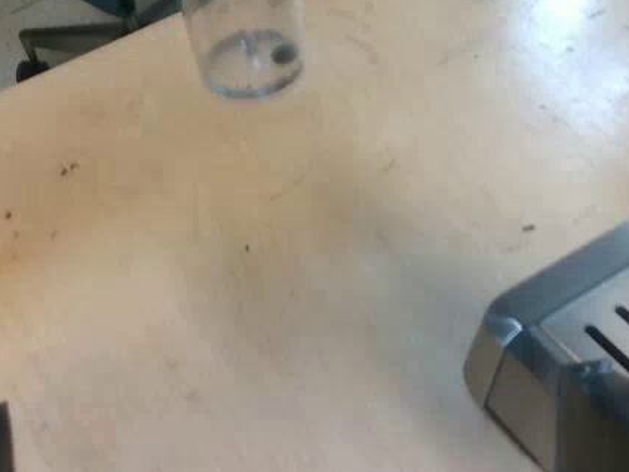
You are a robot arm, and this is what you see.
| the surface at (292, 466) depth (from camera) | 16 inches |
| lens-to-surface at (138, 443) distance | 16 inches |
| the surface at (292, 466) distance from the surface at (138, 443) | 3 inches |
| the surface at (248, 241) / the surface at (73, 175) distance | 5 inches |
